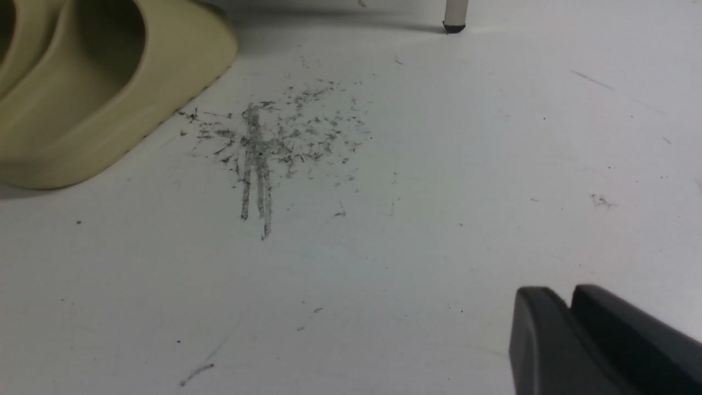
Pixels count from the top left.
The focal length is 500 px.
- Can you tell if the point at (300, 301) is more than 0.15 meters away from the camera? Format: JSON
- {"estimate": true}
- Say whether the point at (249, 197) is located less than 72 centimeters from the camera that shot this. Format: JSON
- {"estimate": true}
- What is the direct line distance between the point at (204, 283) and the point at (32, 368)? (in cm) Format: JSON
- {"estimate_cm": 9.0}
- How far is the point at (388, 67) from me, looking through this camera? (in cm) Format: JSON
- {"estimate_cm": 44.8}
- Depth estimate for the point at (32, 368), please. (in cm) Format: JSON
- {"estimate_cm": 24.5}
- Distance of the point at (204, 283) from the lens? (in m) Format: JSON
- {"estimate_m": 0.279}
